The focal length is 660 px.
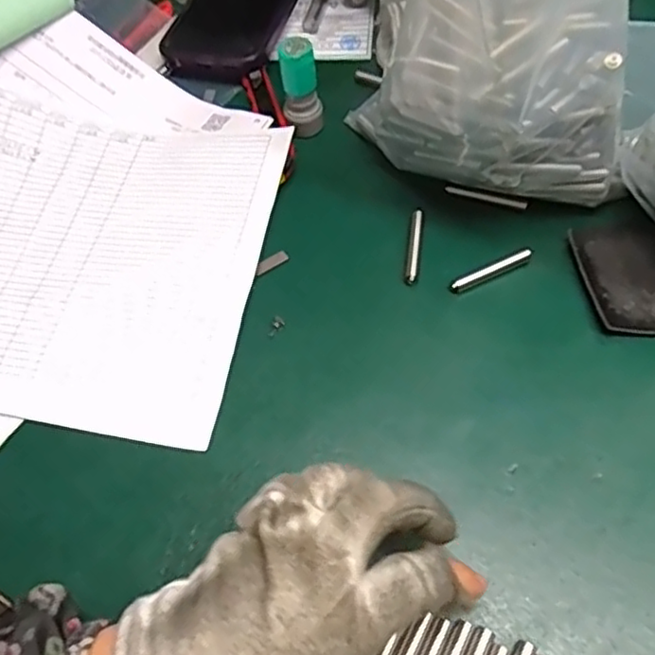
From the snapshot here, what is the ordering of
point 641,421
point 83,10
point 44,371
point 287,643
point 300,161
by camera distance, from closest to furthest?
point 287,643
point 641,421
point 44,371
point 300,161
point 83,10

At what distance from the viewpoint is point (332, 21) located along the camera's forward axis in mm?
502

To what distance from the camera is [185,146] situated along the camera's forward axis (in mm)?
435

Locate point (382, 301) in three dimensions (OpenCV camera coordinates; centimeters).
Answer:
(3.0, -1.4, 36.5)

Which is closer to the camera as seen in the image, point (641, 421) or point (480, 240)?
point (641, 421)

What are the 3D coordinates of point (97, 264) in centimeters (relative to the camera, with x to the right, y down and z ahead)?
(-13.5, -3.7, 39.0)

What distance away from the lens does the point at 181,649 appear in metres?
0.222

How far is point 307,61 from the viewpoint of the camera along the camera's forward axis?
397mm

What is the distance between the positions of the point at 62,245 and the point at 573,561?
0.324 meters

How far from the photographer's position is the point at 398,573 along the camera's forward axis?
23.2 centimetres

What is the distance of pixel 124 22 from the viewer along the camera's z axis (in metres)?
0.500

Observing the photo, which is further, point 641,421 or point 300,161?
point 300,161

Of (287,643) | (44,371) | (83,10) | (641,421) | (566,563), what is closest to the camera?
(287,643)

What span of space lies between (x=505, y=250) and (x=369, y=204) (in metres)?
0.086

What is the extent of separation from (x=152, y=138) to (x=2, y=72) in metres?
0.103

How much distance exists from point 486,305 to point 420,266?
1.64 inches

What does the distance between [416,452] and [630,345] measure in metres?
0.125

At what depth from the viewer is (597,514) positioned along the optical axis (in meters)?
0.298

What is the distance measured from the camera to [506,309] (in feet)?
1.175

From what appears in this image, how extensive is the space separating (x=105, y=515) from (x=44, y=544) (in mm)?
29

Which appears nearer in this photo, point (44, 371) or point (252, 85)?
point (44, 371)

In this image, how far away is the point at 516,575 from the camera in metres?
0.286

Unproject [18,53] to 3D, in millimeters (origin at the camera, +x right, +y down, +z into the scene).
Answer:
(-203, -180, 437)
